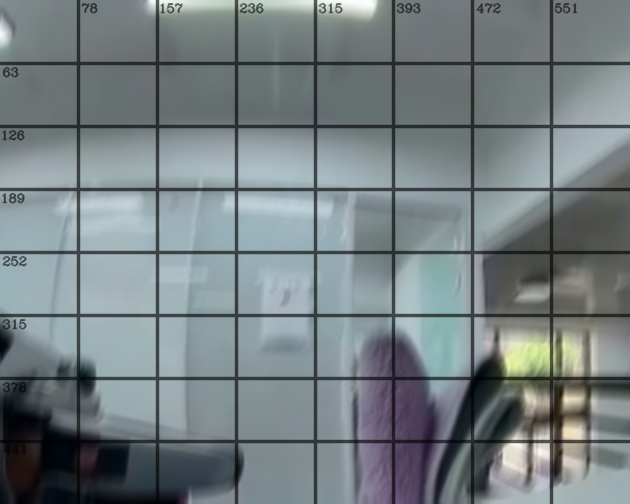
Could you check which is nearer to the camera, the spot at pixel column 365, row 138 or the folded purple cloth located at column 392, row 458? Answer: the folded purple cloth located at column 392, row 458
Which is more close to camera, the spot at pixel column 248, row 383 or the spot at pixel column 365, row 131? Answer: the spot at pixel column 248, row 383
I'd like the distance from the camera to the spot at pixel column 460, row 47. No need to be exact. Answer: about 9ft
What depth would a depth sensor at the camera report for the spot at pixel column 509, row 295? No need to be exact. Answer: about 17ft
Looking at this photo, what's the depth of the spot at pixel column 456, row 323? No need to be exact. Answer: about 8ft
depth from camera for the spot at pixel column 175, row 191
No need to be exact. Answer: about 9ft
